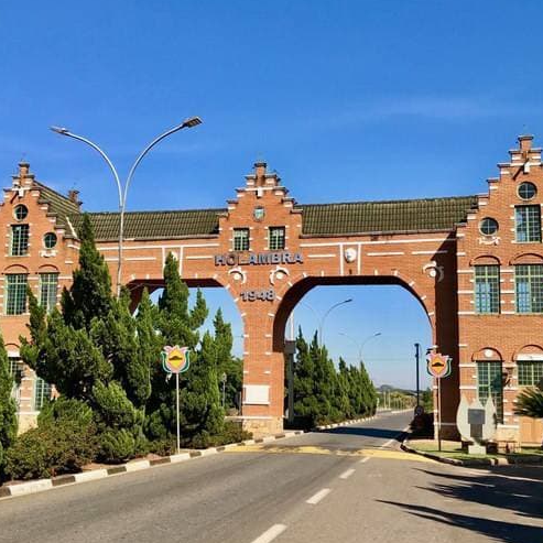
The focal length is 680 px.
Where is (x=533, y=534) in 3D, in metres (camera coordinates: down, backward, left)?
(3.48, -8.90, -3.46)

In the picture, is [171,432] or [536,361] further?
[536,361]

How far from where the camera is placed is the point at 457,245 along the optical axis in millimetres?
33640

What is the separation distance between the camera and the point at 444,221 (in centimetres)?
3587

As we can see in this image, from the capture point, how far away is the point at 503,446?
83.3 feet

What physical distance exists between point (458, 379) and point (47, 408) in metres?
22.5

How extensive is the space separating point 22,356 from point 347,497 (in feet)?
29.0

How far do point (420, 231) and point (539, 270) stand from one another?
19.9 ft

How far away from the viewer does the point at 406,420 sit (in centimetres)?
7620

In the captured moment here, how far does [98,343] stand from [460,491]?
9426 mm

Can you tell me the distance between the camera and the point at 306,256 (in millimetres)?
36459

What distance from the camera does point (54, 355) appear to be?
16.2 m

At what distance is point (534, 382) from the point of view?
31.8m

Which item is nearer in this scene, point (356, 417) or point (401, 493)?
point (401, 493)

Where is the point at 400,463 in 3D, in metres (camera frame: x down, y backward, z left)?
(5.65, -19.84, -3.80)

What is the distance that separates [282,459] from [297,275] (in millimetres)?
17740

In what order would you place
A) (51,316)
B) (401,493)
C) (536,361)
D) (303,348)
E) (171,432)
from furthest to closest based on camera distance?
(303,348)
(536,361)
(171,432)
(51,316)
(401,493)

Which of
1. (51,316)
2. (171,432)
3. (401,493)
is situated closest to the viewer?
(401,493)

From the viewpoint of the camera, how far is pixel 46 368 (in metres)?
16.4

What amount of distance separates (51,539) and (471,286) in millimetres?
28354

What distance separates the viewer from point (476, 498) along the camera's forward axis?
40.7ft

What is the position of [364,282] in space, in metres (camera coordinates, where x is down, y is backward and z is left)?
(0.61, -37.01, -5.05)

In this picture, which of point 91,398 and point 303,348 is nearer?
point 91,398
